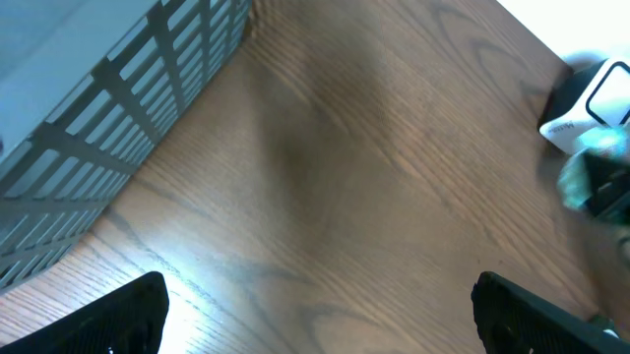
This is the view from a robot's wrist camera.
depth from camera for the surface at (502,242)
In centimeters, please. I'd estimate 45.9 cm.
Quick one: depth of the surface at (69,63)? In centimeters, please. About 12.7 cm.
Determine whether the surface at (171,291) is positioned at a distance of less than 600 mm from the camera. yes
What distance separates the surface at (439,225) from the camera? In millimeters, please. It's 436 mm away.
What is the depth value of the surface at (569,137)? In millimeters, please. It's 479 mm away.
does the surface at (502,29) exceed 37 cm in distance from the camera yes
